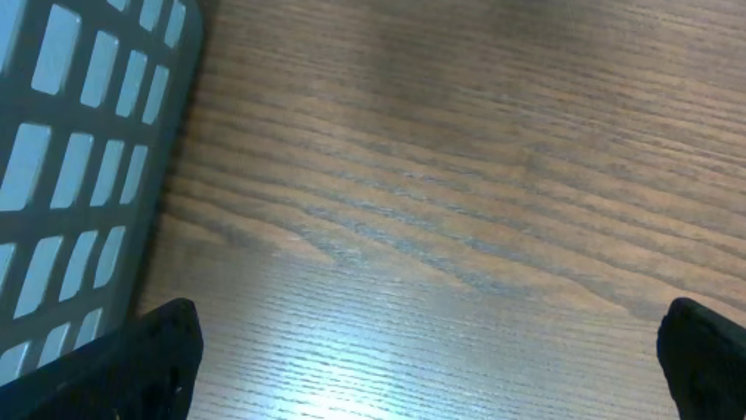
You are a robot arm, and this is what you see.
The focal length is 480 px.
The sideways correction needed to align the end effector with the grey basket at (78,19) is 0.110 meters to the left.
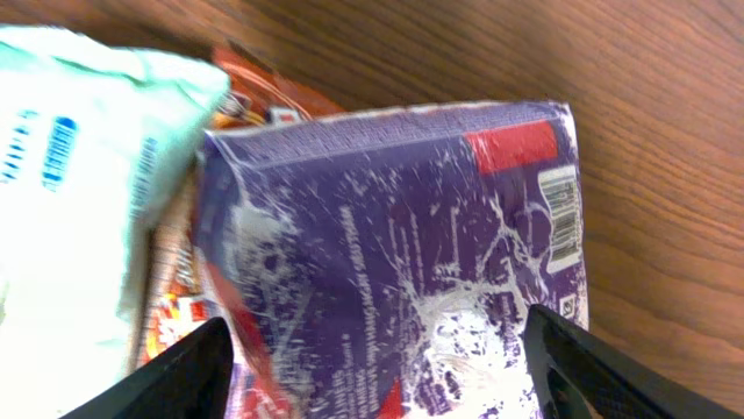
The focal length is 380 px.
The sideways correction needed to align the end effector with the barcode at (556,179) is 0.059 meters to the right.
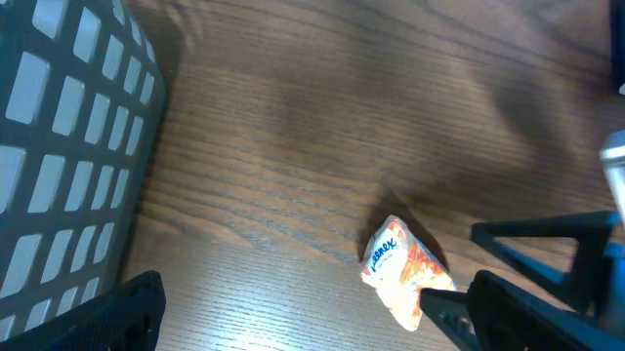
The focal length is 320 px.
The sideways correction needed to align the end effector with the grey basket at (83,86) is 0.109 meters to the left.
